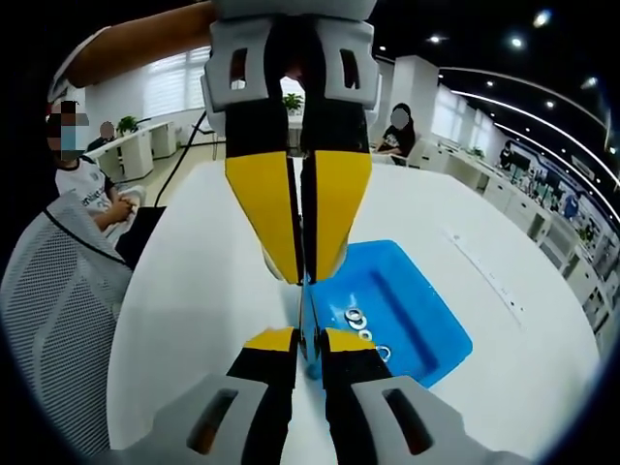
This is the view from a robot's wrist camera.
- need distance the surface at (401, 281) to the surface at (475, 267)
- 22 centimetres
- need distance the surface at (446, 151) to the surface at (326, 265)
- 321 centimetres
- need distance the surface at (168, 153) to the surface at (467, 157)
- 537 centimetres
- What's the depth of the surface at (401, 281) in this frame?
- 23 centimetres
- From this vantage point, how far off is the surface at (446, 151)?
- 231 centimetres
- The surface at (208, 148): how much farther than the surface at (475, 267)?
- 326 centimetres
